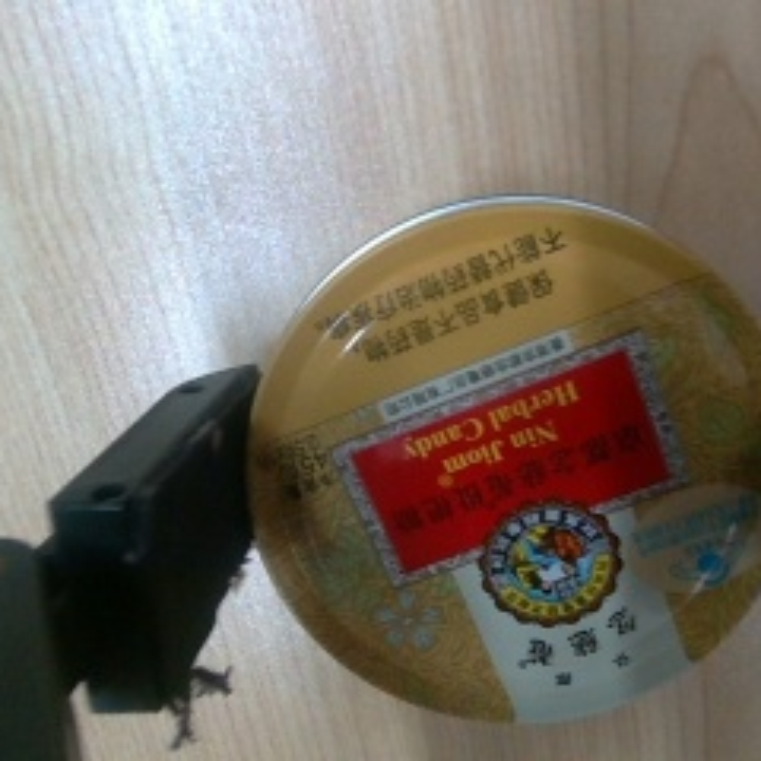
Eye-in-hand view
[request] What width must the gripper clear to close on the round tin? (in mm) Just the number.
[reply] 61
